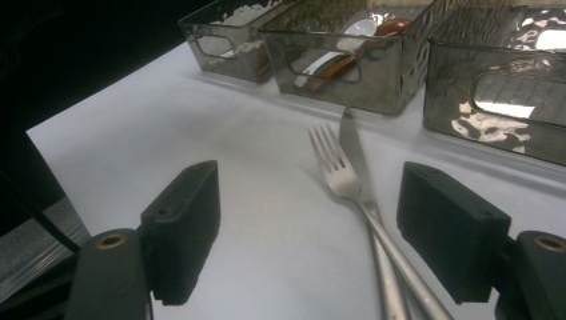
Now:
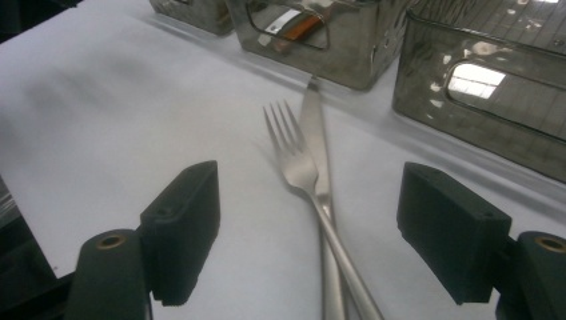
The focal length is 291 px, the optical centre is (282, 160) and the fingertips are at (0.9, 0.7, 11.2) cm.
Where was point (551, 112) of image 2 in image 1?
out of view
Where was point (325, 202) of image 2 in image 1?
[371, 207]
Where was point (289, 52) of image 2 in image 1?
[323, 89]
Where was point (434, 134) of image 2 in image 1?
[467, 145]
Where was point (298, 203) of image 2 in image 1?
[345, 211]
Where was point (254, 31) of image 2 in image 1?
[292, 74]
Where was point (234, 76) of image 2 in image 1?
[274, 113]
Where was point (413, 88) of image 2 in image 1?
[441, 106]
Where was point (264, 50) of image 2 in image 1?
[301, 90]
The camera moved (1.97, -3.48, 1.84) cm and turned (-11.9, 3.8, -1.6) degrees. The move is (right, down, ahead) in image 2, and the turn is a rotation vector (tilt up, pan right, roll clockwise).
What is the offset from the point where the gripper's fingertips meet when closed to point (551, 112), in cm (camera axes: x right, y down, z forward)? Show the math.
In image 1: out of view, so can't triangulate
Depth by eye ≈ 18.1 cm
Right of the camera ≈ 16.9 cm
Down from the camera ≈ -3.0 cm
From the fingertips = (right, down, depth) - fingertips = (16.9, -3.0, 18.1) - (0.9, 0.7, 11.2) = (16.0, -3.7, 6.9) cm
Between the fingers? no
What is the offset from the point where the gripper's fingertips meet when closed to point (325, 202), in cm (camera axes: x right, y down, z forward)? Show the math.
In image 1: (371, 207)
Lens distortion: small
Corrected for the turn = (371, 207) rotated by (11.9, -3.8, 1.6) degrees = (349, 148)
Shift in y = 148 - 202 = -54 px
Pixels from centre = 148 - 160 = -12 px
Depth = (focal length * move down - pixels from centre * move ahead) / shift = (291 * (-3.48) - (-12) * 1.84) / (-54) = (-1012.68 - (-22.08)) / (-54) = -990.6 / (-54) = 18.3 cm
Right of the camera = (x - centre x) * depth / focal length = (325 - 282) * 18.3 / 291 = 2.7 cm
Down from the camera = (y - centre y) * depth / focal length = (202 - 160) * 18.3 / 291 = 2.6 cm
From the fingertips = (right, down, depth) - fingertips = (2.7, 2.6, 18.3) - (0.9, 0.7, 11.2) = (1.8, 1.9, 7.1) cm
Between the fingers? no
